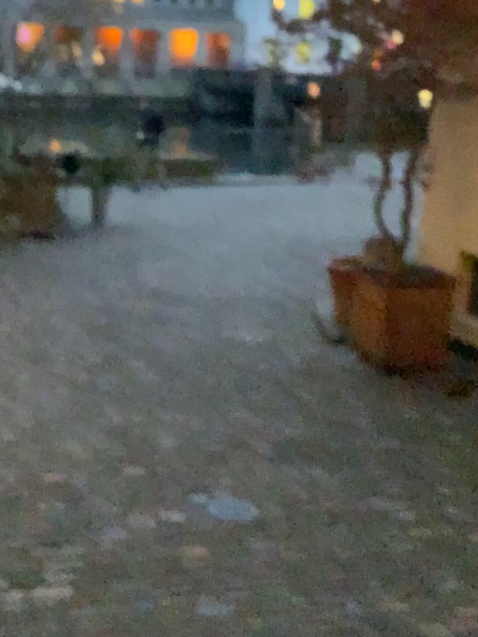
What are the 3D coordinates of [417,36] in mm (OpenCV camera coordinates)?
(937, -1476, 4924)

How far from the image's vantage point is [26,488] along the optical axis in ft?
11.7

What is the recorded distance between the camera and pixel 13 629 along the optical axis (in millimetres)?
2592

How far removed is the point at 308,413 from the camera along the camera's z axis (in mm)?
4801

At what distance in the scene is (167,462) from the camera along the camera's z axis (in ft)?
13.0

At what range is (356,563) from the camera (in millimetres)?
3174

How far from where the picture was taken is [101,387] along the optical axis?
4.94 m

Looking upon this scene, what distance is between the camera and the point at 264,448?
4.23 m

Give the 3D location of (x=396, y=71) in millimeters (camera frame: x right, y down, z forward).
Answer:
(810, -1274, 4864)

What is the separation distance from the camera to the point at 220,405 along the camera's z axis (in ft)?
15.8

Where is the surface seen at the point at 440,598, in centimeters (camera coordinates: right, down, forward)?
(60, 83, 299)

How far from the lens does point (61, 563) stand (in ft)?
9.86
